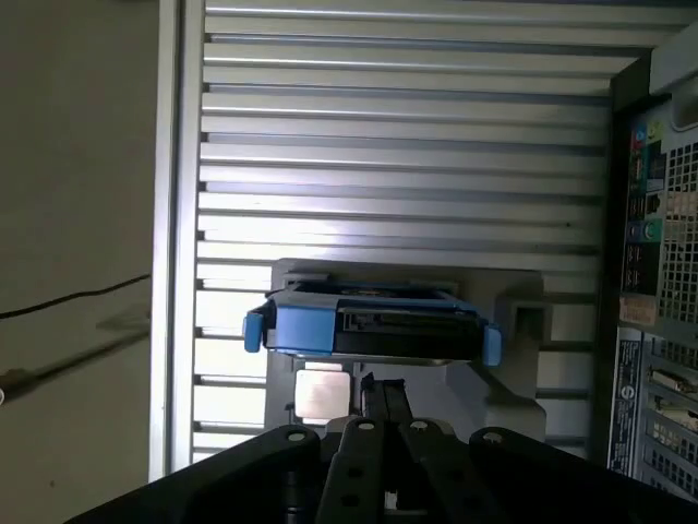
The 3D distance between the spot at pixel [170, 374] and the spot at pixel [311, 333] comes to 0.21 m.
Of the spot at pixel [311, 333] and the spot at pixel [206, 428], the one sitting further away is the spot at pixel [206, 428].
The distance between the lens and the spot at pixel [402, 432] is 0.12 m.
